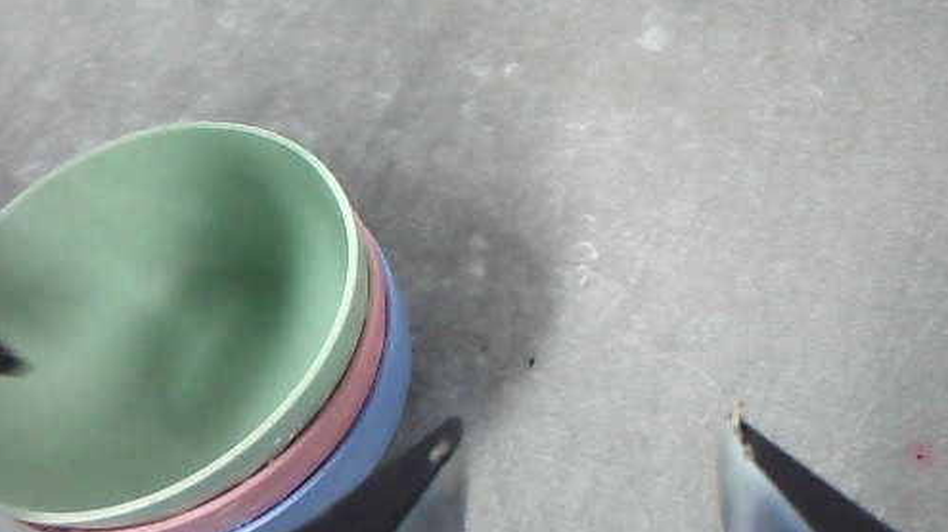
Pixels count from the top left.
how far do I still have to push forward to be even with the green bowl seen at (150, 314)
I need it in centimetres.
The green bowl seen at (150, 314) is 22.2 cm ahead.

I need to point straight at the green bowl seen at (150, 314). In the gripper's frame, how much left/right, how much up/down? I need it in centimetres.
In gripper coordinates, pointing the fingers straight at the green bowl seen at (150, 314) calls for a shift of 18.8 cm left and 7.7 cm down.

